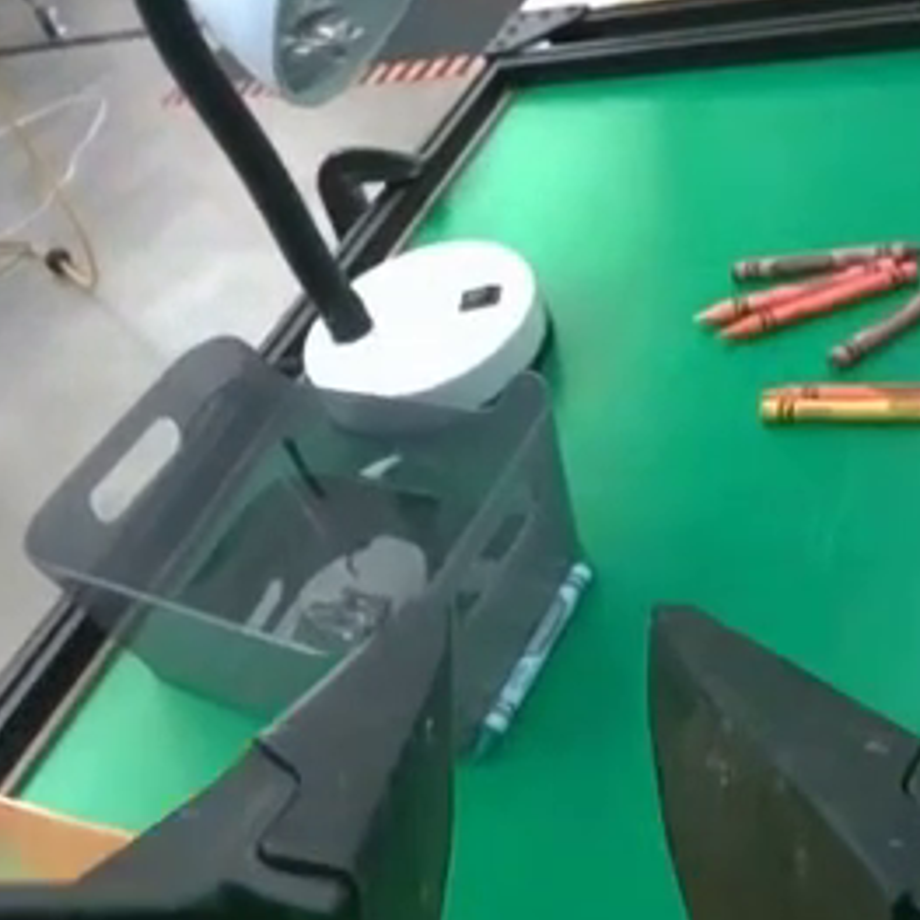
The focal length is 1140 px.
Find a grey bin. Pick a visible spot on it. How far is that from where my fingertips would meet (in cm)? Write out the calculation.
Where the fingertips would meet: pixel (555, 652), depth: about 11.0 cm
Grey bin: pixel (250, 526), depth: about 54.5 cm
Forward = object depth - fingertip depth = 54.5 - 11.0 = 43.5 cm
Right of the fingertips: about -10.6 cm
Down from the fingertips: about 1.5 cm
Distance = sqrt(forward^2 + right^2 + down^2) = sqrt(43.5^2 + (-10.6)^2 + 1.5^2) = 44.8 cm
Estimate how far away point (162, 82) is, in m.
3.634
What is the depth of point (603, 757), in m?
0.394
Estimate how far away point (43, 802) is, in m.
0.469
